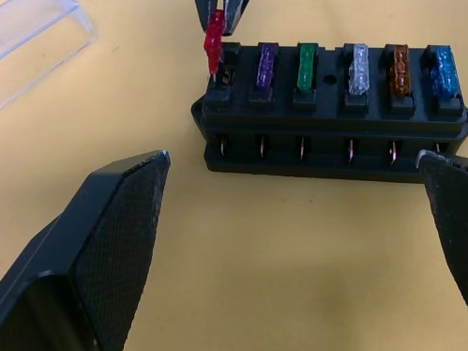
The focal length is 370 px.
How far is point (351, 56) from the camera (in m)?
0.133
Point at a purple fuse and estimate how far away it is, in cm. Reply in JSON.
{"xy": [268, 49], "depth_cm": 13.6}
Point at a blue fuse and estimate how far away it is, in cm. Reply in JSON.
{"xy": [445, 78], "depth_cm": 12.2}
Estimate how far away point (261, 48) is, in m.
0.140
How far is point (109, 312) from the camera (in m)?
0.066
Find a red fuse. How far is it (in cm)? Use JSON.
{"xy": [216, 26], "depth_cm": 11.7}
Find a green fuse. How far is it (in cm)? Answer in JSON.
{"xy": [308, 49], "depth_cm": 13.5}
